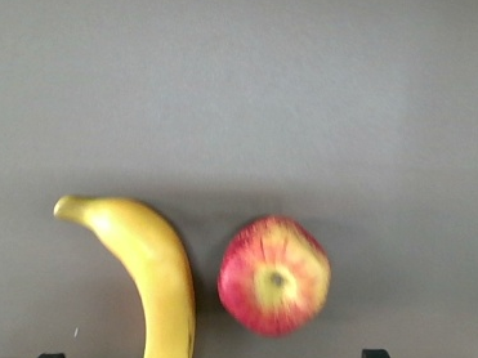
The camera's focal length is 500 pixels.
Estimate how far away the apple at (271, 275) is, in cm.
31.1
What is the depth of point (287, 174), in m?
0.352
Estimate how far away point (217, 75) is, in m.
0.345
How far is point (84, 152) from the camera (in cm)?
34.6
